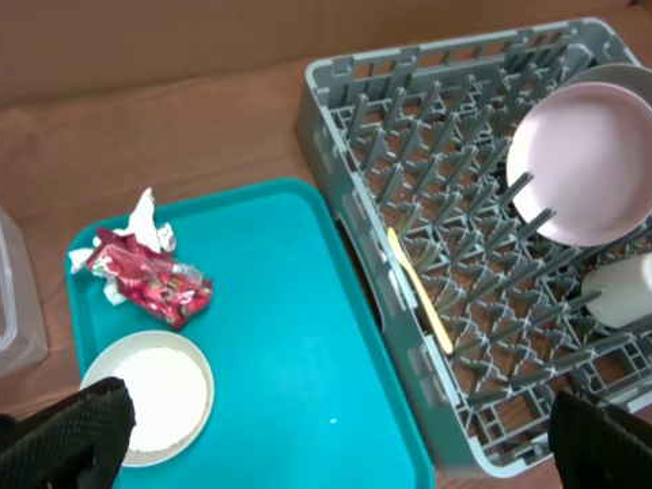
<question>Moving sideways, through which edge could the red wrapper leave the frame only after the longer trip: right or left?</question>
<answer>right</answer>
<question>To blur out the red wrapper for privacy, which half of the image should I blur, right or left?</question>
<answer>left</answer>
